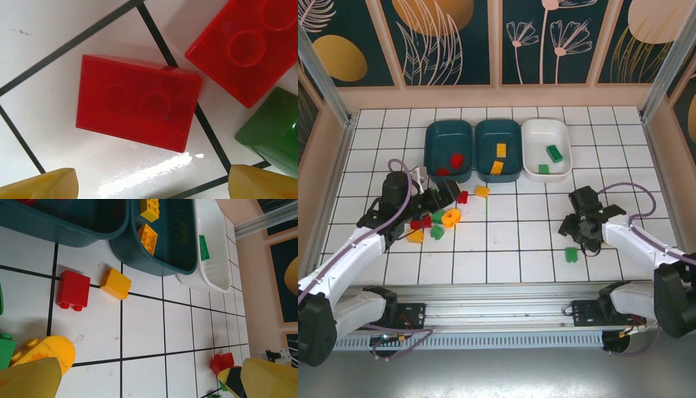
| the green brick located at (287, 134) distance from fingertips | 2 in |
